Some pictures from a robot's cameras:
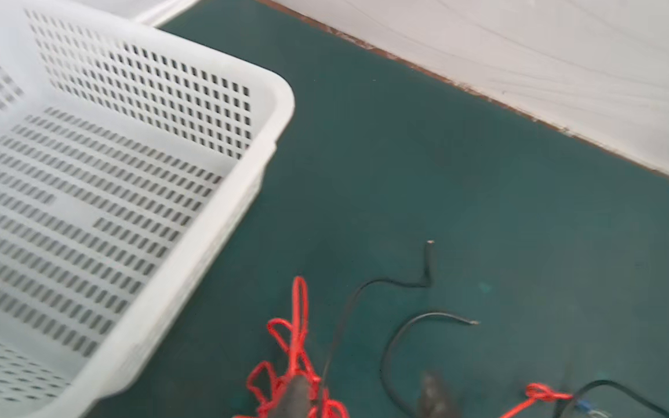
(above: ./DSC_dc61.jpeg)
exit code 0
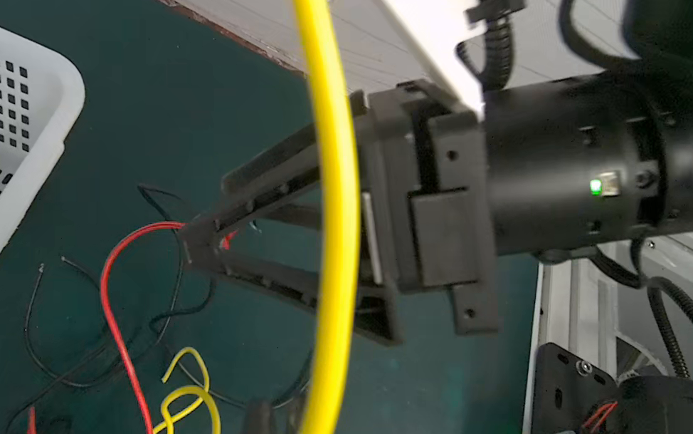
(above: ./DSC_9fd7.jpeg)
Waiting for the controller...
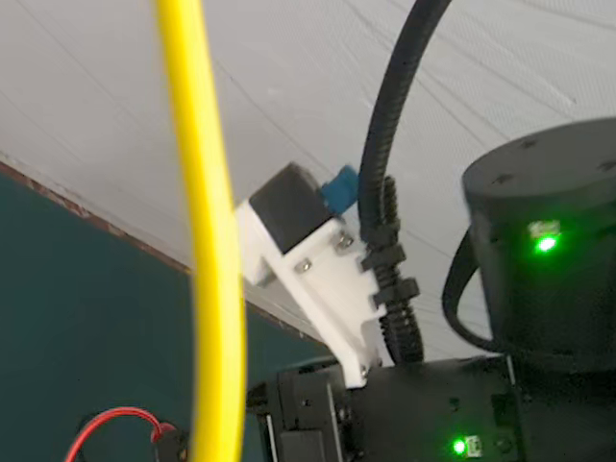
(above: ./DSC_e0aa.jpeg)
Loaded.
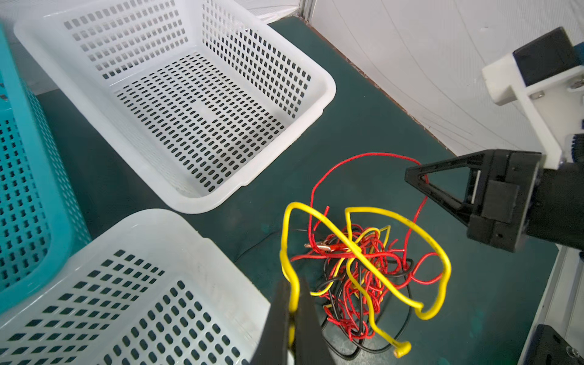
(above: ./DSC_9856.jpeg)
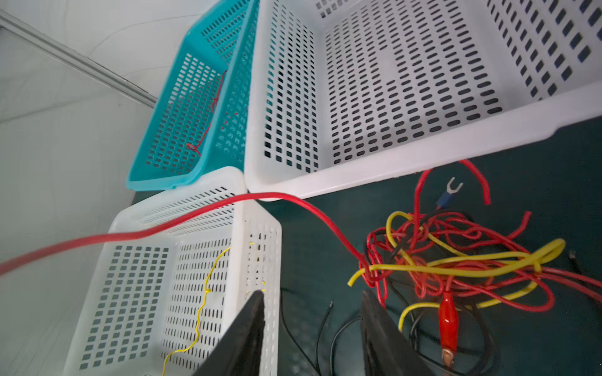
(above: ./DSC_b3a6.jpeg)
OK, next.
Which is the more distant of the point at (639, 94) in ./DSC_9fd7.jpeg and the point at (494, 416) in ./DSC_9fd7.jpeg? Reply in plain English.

Of the point at (639, 94) in ./DSC_9fd7.jpeg and the point at (494, 416) in ./DSC_9fd7.jpeg, the one farther from the camera is the point at (494, 416) in ./DSC_9fd7.jpeg.

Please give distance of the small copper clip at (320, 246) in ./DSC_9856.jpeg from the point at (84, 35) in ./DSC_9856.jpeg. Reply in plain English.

The small copper clip at (320, 246) in ./DSC_9856.jpeg and the point at (84, 35) in ./DSC_9856.jpeg are 44.3 cm apart.

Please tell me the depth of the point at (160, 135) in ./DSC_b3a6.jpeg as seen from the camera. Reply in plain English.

The z-distance from the camera to the point at (160, 135) in ./DSC_b3a6.jpeg is 42.1 cm.

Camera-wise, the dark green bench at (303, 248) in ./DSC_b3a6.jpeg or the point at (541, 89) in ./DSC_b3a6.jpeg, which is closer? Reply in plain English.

From the camera's viewpoint, the closer of the dark green bench at (303, 248) in ./DSC_b3a6.jpeg and the point at (541, 89) in ./DSC_b3a6.jpeg is the point at (541, 89) in ./DSC_b3a6.jpeg.

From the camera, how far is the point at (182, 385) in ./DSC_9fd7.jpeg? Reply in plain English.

The point at (182, 385) in ./DSC_9fd7.jpeg appears at a camera distance of 34.5 cm.

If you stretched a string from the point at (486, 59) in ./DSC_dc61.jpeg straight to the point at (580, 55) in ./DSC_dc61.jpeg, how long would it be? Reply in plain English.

The direct distance between the point at (486, 59) in ./DSC_dc61.jpeg and the point at (580, 55) in ./DSC_dc61.jpeg works out to 10.9 cm.

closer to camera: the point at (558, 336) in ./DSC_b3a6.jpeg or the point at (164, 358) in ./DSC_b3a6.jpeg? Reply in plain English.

Of the point at (558, 336) in ./DSC_b3a6.jpeg and the point at (164, 358) in ./DSC_b3a6.jpeg, the one in front from the camera's view is the point at (558, 336) in ./DSC_b3a6.jpeg.

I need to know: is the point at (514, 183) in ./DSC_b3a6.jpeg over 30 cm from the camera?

Nope.

